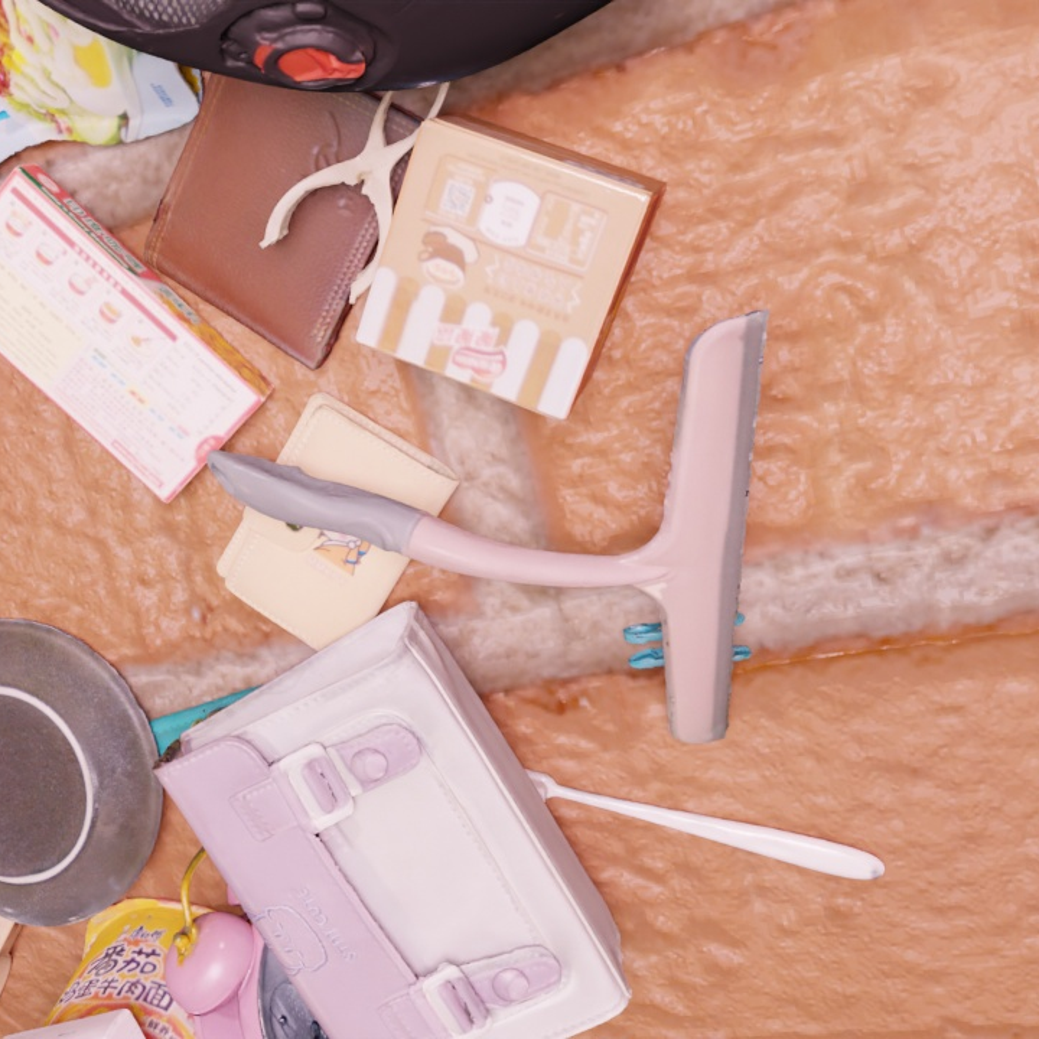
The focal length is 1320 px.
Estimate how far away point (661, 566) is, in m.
0.551
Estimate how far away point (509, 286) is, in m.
0.510
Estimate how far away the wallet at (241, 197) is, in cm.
59.7
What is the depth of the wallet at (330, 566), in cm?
64.3
